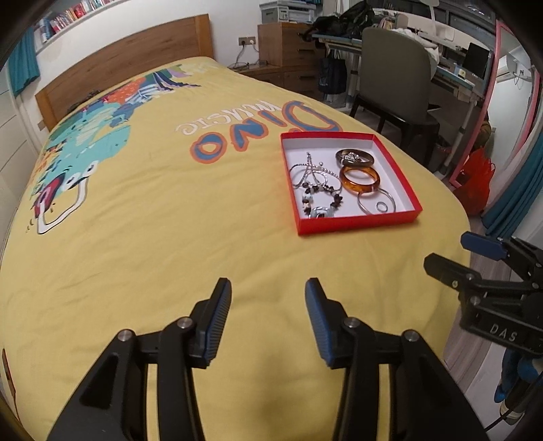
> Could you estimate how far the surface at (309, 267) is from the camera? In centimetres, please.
25.0 centimetres
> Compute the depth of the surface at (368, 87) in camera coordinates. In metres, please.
0.810 metres
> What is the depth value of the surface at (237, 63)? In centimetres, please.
142.9 centimetres
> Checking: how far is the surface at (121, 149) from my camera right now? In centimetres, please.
45.9 centimetres
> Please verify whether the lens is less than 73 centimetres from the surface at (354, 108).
no
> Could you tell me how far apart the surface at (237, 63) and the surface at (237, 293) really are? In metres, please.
1.989 metres
